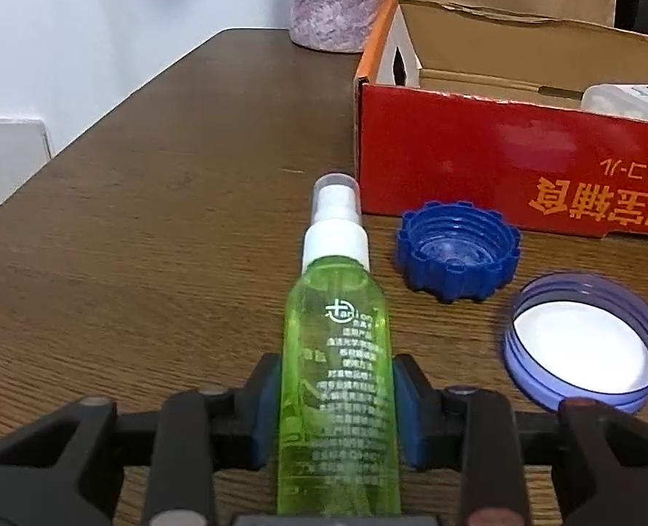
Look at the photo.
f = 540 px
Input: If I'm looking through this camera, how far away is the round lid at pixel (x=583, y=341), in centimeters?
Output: From the lens, the round lid at pixel (x=583, y=341) is about 20 cm away.
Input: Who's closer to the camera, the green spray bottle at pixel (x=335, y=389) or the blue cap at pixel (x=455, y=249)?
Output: Of the green spray bottle at pixel (x=335, y=389) and the blue cap at pixel (x=455, y=249), nearest the camera position is the green spray bottle.
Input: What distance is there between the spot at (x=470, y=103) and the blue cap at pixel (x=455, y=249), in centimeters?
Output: Going straight from the spot at (x=470, y=103) to the blue cap at pixel (x=455, y=249) covers 6 cm.
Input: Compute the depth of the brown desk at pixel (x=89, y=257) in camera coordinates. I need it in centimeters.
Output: The estimated depth of the brown desk at pixel (x=89, y=257) from the camera is 25 cm.
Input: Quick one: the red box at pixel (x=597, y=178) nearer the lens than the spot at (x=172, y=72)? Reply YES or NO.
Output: YES
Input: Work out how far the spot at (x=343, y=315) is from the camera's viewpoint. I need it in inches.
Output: In this image, the depth of the spot at (x=343, y=315) is roughly 6 in.
